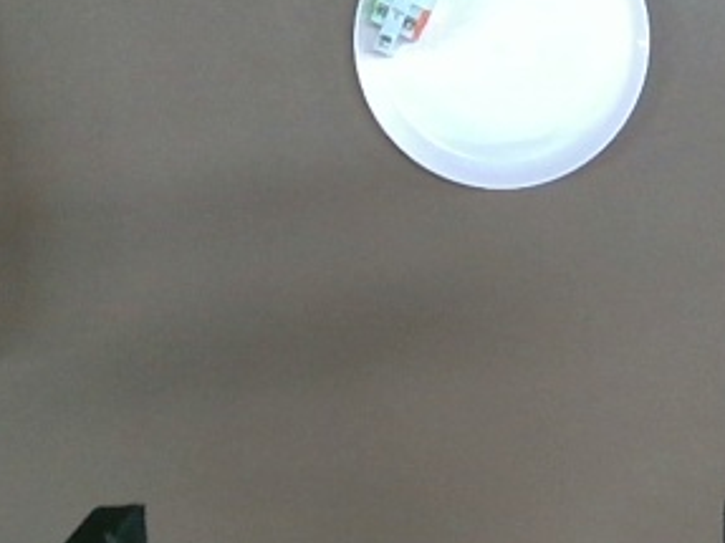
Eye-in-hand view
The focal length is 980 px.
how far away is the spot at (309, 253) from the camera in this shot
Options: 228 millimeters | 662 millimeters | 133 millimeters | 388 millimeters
662 millimeters
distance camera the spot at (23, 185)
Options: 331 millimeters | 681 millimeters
681 millimeters
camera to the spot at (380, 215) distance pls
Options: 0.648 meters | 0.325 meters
0.648 meters
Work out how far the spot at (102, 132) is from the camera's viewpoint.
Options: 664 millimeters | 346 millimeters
664 millimeters
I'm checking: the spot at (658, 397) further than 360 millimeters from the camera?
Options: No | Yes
Yes
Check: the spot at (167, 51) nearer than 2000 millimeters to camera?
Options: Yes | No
Yes
